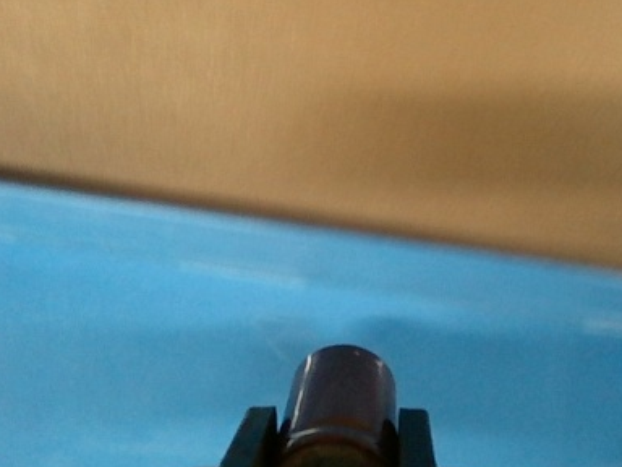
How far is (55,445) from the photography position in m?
0.23

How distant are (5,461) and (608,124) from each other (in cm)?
23.5

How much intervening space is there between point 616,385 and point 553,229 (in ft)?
0.20

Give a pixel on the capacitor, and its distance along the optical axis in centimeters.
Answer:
[337,459], 12.8 centimeters

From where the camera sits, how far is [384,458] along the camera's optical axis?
0.425 feet

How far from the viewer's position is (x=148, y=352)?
217 mm

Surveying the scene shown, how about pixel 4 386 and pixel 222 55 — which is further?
pixel 4 386

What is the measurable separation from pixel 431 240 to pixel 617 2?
0.09 meters

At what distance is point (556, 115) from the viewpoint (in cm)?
18.9

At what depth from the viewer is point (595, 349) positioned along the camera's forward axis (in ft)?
0.66

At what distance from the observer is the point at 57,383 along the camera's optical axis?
22.3 cm

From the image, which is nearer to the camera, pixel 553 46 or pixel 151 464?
pixel 553 46

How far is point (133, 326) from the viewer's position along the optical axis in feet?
0.71

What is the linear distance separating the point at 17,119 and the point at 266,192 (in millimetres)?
81

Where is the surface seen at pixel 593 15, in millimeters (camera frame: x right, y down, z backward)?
(86, -66, -182)

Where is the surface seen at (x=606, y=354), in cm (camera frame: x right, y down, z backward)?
(10.0, 4.1, -20.2)

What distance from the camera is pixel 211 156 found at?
0.20 m
